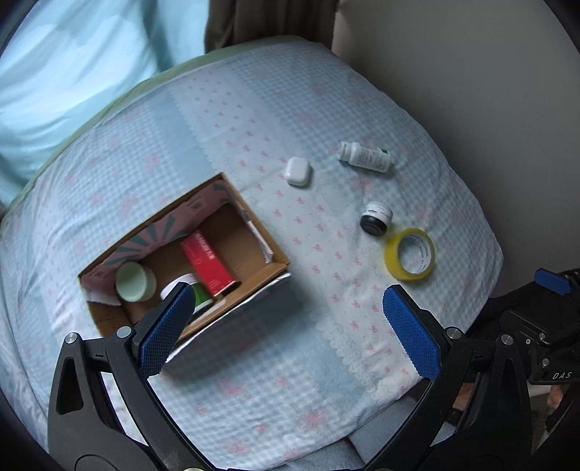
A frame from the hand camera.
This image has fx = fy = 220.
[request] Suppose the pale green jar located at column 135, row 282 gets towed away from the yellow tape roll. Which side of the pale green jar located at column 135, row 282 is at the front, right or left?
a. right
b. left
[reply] b. left
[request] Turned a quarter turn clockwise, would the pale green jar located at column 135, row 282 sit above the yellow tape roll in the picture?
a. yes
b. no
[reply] a. yes
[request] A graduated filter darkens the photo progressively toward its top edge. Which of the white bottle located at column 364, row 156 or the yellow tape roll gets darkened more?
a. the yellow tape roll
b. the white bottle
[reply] b. the white bottle
